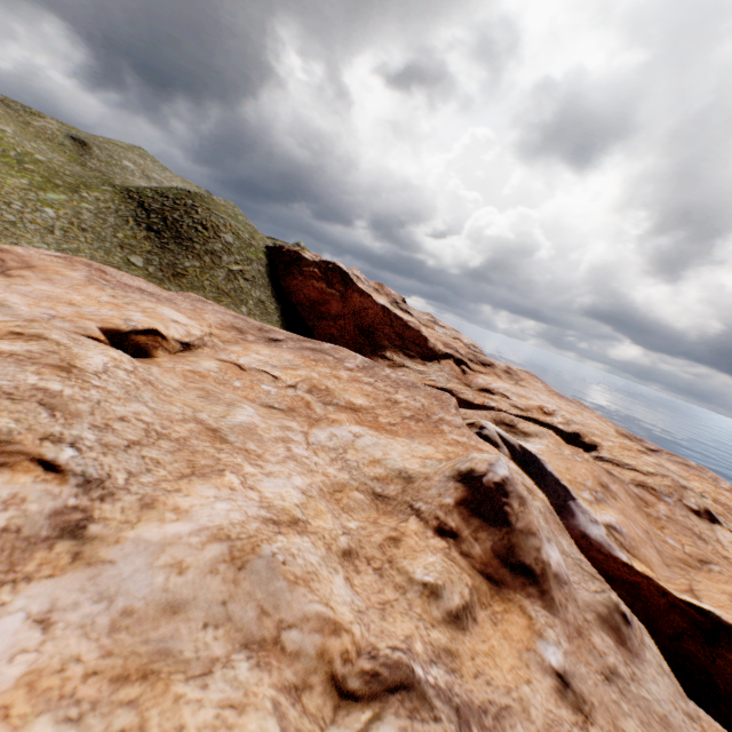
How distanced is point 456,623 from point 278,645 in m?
5.51

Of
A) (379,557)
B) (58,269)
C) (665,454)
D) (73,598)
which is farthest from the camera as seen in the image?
(665,454)

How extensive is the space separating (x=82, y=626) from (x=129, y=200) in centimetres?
4393

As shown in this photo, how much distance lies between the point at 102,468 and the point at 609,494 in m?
25.3

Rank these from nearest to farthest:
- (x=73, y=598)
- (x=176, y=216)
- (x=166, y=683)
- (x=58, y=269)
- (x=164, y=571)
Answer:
(x=166, y=683)
(x=73, y=598)
(x=164, y=571)
(x=58, y=269)
(x=176, y=216)

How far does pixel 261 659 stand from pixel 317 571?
2.53 m

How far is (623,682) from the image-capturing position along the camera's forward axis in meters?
11.1

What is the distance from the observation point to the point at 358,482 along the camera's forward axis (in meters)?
15.2

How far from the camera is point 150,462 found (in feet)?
34.8

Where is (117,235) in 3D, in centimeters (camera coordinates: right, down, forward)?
(-2275, -1198, 3347)

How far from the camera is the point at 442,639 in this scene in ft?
31.2

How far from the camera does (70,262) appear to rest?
2475 cm

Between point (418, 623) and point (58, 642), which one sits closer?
point (58, 642)

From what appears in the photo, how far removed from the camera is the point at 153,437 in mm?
11562

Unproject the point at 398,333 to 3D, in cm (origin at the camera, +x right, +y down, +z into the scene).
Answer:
(381, -381, 4278)

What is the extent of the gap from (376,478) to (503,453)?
9.82 metres

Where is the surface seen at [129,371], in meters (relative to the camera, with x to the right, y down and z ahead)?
(-8.82, 0.19, 13.66)

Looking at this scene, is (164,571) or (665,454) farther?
(665,454)

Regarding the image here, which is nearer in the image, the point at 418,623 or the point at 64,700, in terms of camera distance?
the point at 64,700

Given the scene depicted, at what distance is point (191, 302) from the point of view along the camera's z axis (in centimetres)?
2814

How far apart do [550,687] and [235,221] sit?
4865 centimetres

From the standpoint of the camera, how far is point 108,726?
5211mm

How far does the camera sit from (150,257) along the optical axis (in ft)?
109
